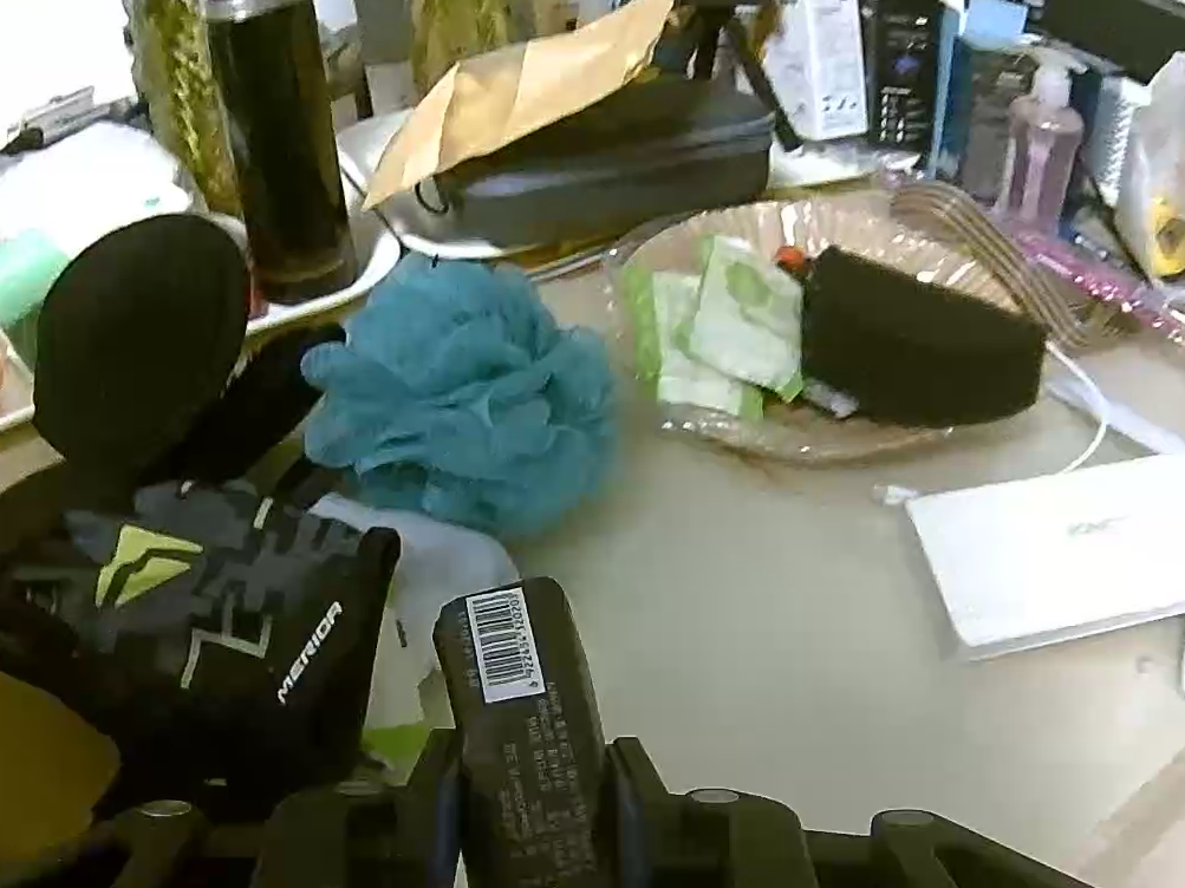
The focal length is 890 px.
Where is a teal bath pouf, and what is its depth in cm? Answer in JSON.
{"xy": [467, 398], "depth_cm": 32.1}
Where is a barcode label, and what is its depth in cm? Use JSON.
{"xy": [507, 650], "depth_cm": 12.4}
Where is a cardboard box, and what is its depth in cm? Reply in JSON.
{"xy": [30, 764], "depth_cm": 27.4}
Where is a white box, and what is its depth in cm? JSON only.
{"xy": [1087, 546], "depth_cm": 31.0}
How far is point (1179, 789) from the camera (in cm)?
28.7
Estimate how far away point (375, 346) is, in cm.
33.0
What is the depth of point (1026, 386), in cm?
35.6
